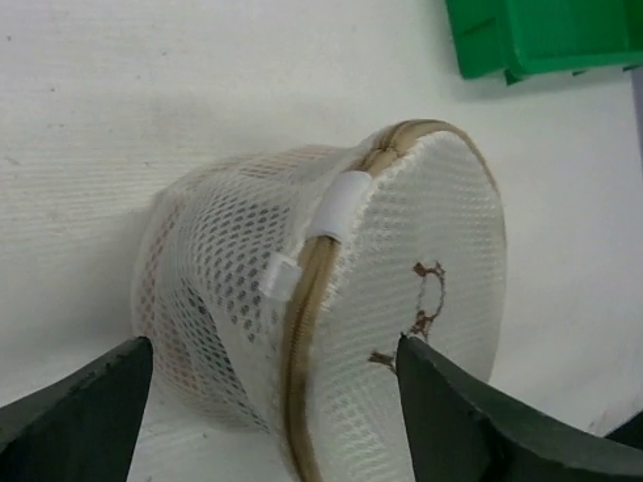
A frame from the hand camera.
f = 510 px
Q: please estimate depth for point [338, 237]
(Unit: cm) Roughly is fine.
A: About 16 cm from the camera.
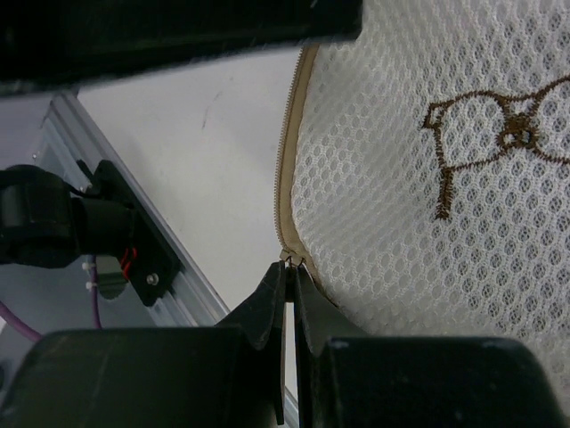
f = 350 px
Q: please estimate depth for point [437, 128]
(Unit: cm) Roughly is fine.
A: About 11 cm from the camera.
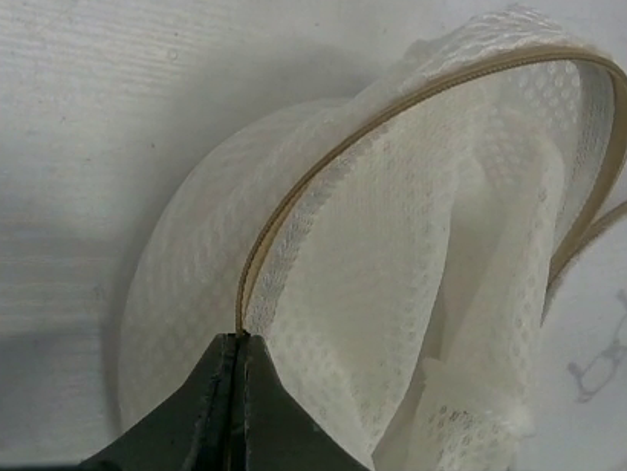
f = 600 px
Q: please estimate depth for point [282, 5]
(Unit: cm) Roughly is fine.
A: About 18 cm from the camera.
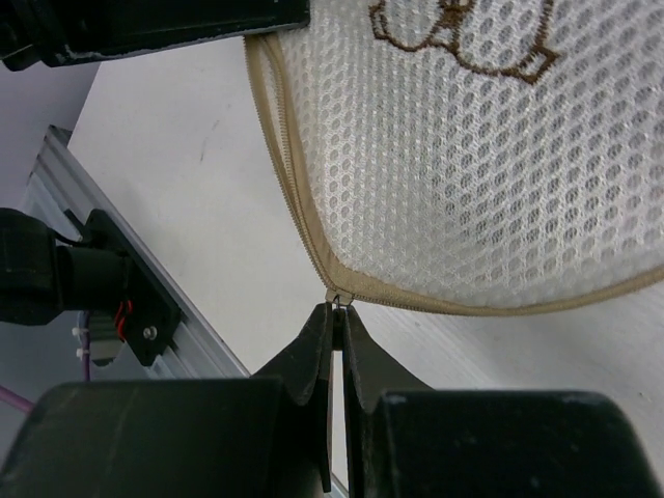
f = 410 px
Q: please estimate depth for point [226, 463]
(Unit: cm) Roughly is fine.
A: About 3 cm from the camera.
